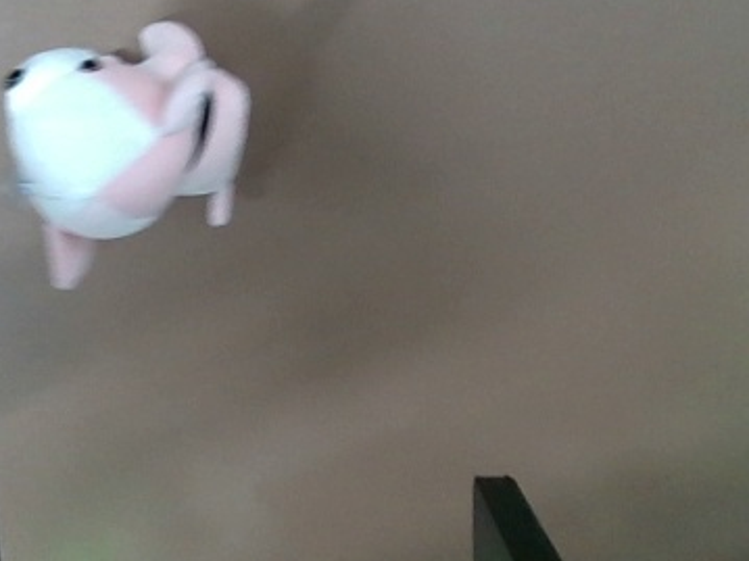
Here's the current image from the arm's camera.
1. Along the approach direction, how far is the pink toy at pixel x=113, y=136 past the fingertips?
About 29.0 cm.
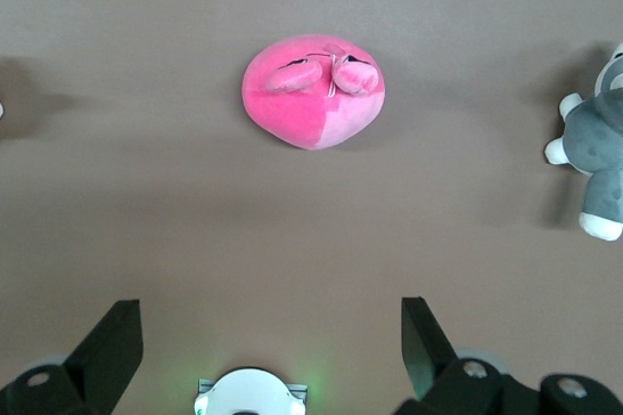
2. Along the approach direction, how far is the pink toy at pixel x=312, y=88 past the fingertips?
About 36.4 cm.
